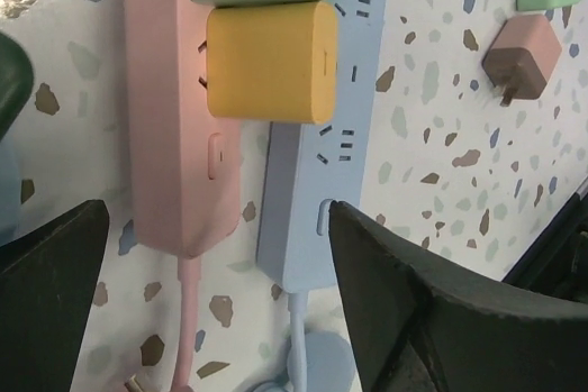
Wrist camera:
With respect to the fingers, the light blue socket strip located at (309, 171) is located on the right.
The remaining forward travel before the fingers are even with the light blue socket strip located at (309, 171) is 4.4 cm.
